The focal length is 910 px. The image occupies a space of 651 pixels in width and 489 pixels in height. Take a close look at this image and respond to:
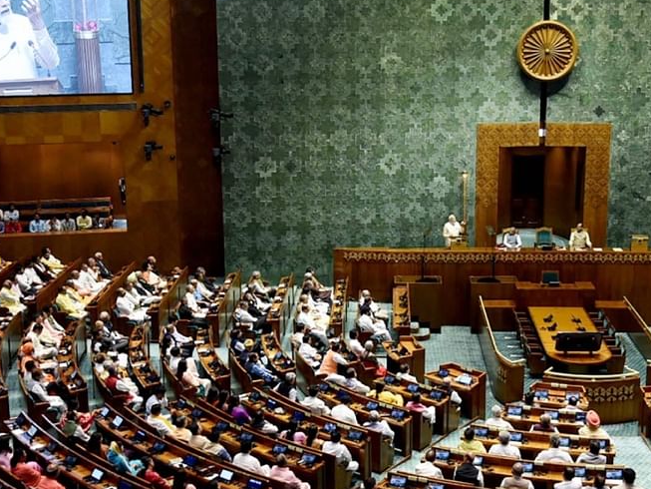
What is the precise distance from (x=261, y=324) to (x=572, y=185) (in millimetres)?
9566

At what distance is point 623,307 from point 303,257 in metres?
7.45

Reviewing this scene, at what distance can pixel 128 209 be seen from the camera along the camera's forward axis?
70.2 feet

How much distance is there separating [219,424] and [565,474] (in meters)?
4.28

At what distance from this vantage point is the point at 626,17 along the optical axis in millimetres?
19841

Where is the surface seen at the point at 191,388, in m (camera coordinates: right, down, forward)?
(-1.86, 2.01, 12.79)

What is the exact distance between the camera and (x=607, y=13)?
19.8m

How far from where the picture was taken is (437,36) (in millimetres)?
20316

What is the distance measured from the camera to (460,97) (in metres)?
20.5

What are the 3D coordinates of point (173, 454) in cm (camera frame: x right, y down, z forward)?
(-179, 247, 1081)

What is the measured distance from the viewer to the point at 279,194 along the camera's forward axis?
2116 cm

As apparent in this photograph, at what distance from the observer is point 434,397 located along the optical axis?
13.3 meters

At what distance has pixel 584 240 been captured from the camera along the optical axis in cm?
1959

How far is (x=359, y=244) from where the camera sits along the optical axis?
21270 millimetres

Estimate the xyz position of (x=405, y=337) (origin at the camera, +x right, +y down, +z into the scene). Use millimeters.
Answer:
(1402, 1637, 16011)

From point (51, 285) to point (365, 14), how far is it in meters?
8.96

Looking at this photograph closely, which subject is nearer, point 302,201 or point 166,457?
point 166,457

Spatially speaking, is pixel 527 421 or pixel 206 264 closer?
pixel 527 421

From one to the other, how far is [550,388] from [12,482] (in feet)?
25.5

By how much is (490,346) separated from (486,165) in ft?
19.8

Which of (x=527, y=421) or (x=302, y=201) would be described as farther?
(x=302, y=201)

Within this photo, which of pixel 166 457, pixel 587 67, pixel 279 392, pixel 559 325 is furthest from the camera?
pixel 587 67

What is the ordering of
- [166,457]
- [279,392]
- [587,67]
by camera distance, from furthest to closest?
[587,67]
[279,392]
[166,457]
